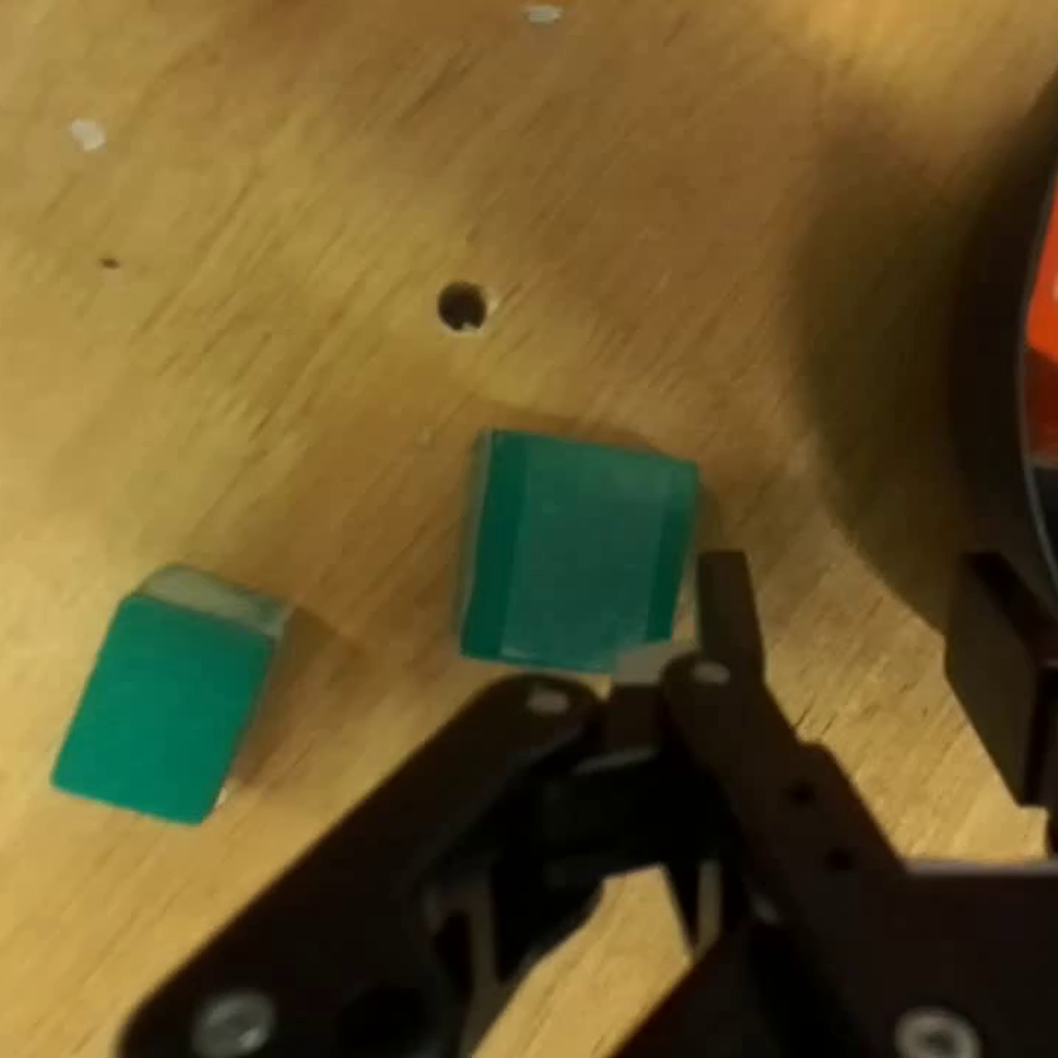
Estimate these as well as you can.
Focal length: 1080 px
Q: Is the green block seen at (191, 641) small enough across to fit a 1 cm opening? Format: JSON
A: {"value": false}
Q: Can you estimate how long the green block seen at (191, 641) is? Answer in centimetres. Format: JSON
A: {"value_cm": 4}
